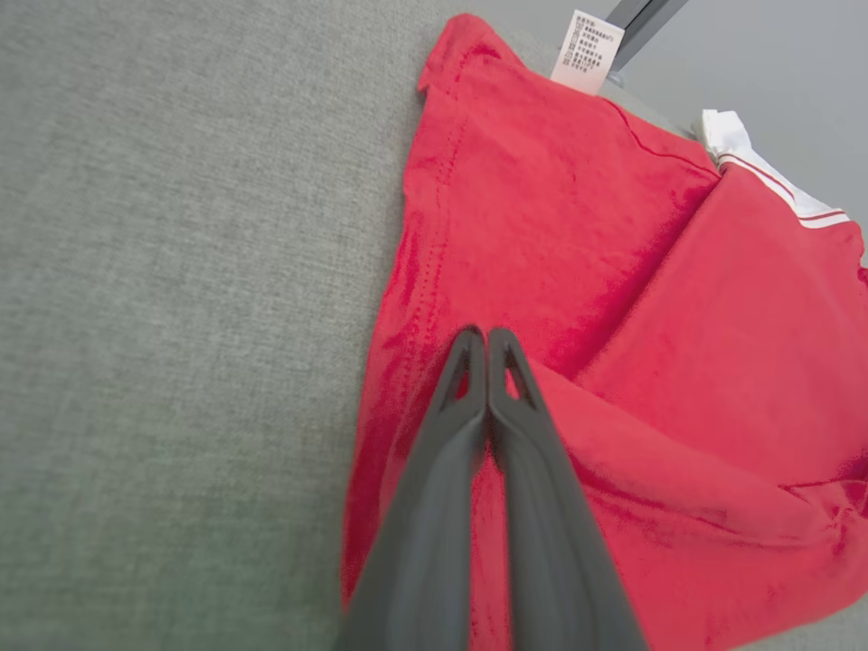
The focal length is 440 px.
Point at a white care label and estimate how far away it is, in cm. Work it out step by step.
Pixel: (593, 37)
Endpoints: (563, 44), (611, 63)
Size in pixels = √((611 - 563)² + (63 - 44)²) = 52 px
True size ≈ 2.5 cm
Depth = focal length · true size / size in pixels = 440 · 2.5 / 52 = 21.2 cm
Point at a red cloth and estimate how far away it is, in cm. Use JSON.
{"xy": [690, 308], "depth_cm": 21.0}
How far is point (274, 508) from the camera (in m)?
0.10
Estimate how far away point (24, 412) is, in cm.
8.4
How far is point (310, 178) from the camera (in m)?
0.14
